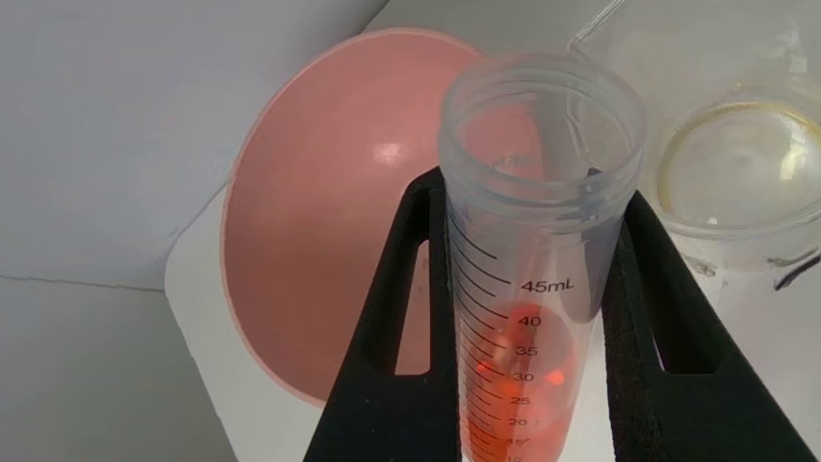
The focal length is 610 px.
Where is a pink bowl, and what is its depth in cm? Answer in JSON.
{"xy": [337, 152], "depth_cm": 29.2}
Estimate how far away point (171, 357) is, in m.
0.45
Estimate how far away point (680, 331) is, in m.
0.09
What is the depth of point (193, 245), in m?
0.38
